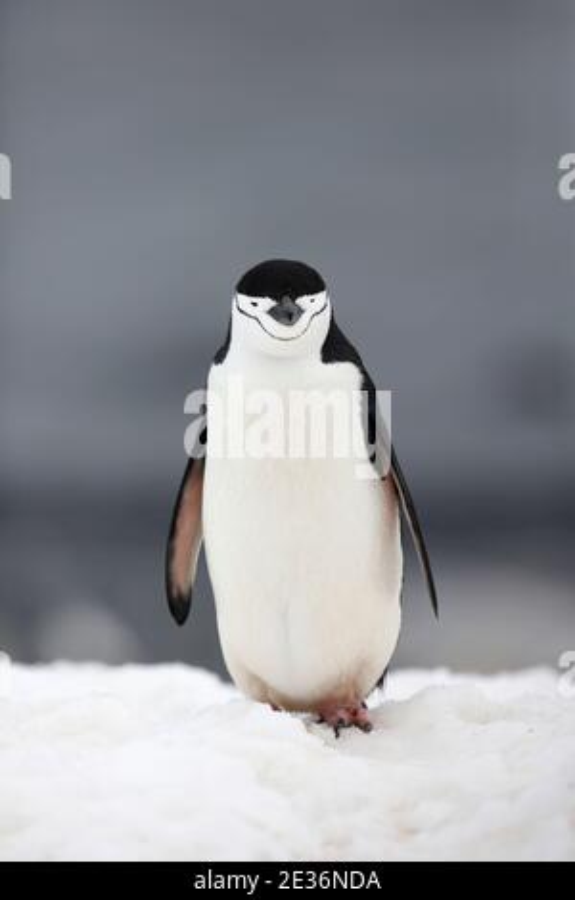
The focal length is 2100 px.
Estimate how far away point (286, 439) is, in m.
2.872
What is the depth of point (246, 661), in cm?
297.8
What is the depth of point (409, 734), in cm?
279.9
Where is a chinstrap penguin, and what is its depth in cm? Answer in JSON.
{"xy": [298, 517], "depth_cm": 287.6}
